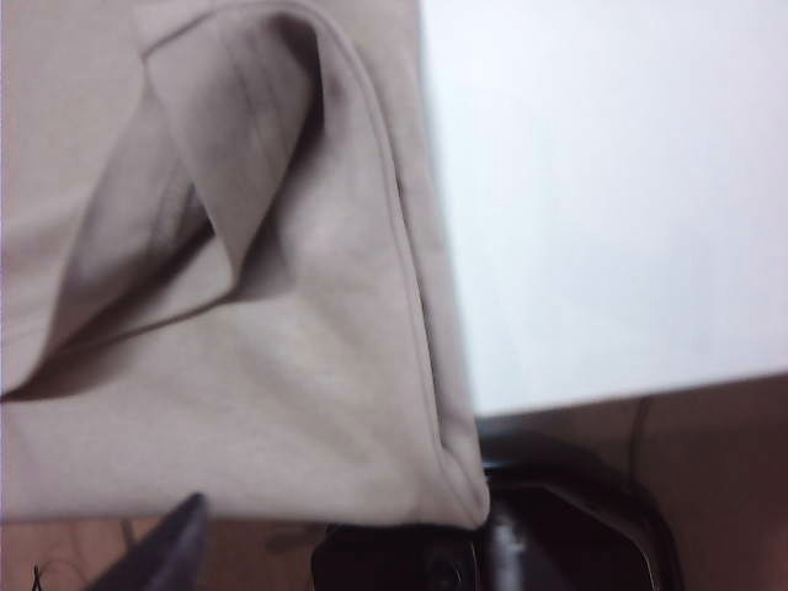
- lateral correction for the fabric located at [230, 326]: left
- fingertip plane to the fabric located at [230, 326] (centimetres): 7
